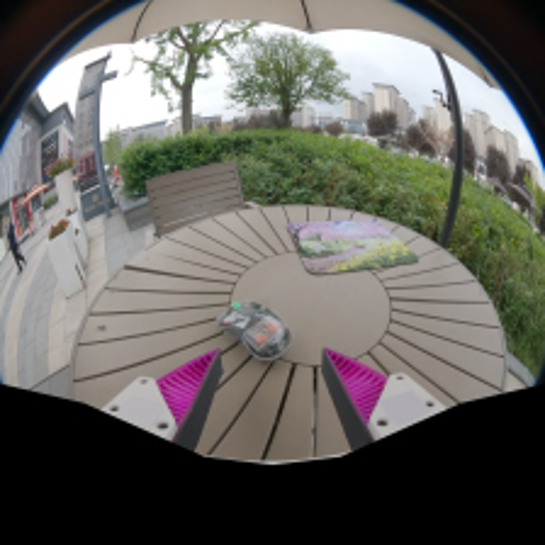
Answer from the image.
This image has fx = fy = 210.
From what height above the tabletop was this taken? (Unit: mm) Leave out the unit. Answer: 226
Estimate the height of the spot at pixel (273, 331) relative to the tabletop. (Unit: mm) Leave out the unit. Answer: 26
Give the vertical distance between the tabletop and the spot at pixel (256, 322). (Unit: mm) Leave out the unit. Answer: 26
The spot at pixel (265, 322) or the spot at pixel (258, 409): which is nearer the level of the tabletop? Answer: spot at pixel (258, 409)
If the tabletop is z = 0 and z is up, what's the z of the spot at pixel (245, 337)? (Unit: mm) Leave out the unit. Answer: 18
